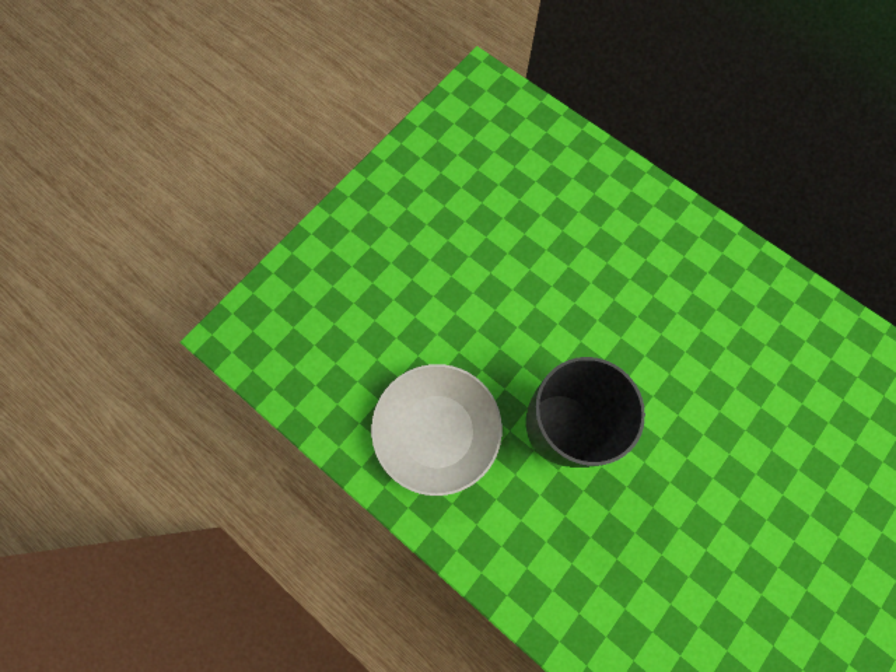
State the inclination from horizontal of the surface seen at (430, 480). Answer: roughly 50°
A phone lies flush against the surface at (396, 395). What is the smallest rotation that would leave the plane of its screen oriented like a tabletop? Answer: roughly 52°
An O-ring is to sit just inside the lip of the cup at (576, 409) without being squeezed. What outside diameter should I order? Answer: roughly 0.087 m
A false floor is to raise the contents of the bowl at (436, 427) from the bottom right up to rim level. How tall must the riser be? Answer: roughly 0.032 m
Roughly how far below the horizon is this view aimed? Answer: roughly 74°
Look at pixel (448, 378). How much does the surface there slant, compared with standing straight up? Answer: roughly 38°
